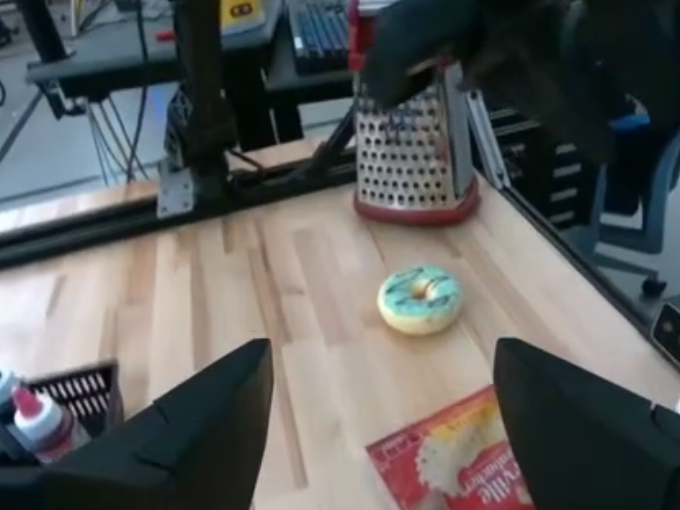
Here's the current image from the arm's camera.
Q: Were the red food packet near (443, 461) swapped with the bottle near (56, 433), would the red food packet near (443, 461) move toward the right side of the frame?
A: no
Q: To pass between the bottle near (56, 433) and the red food packet near (443, 461) without going around either, which side of the red food packet near (443, 461) should the fingers skim past, left or right?
A: left
